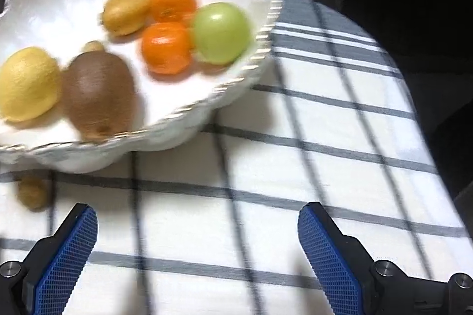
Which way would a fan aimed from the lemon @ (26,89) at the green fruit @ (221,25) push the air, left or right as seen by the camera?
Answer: right
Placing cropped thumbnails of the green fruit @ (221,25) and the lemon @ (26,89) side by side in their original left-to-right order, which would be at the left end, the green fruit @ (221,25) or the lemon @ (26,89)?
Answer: the lemon
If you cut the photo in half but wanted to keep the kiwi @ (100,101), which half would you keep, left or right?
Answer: left
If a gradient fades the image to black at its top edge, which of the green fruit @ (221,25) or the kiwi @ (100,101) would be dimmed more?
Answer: the green fruit
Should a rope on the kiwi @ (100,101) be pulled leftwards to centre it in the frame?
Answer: no
